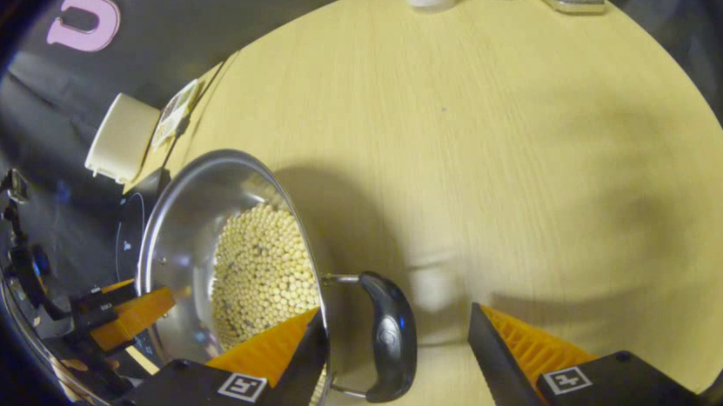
What's the z-distance of pixel (x=234, y=261) from the camera?
Answer:
It's 256 millimeters away.
Camera-to-pixel (x=223, y=25) range?
Answer:
Depth: 393 millimeters.
Please tell me the depth of pixel (x=374, y=191) as seen from the camera.
Answer:
That's 211 millimeters.
What's the distance from my viewpoint to pixel (x=442, y=167)?
Answer:
Depth: 191 millimeters.
Can you tell how far pixel (x=443, y=259) is from the camera?
Answer:
That's 171 millimeters.
Estimate the distance that separates pixel (x=442, y=167) and pixel (x=600, y=144).
Answer:
Looks like 121 millimeters.
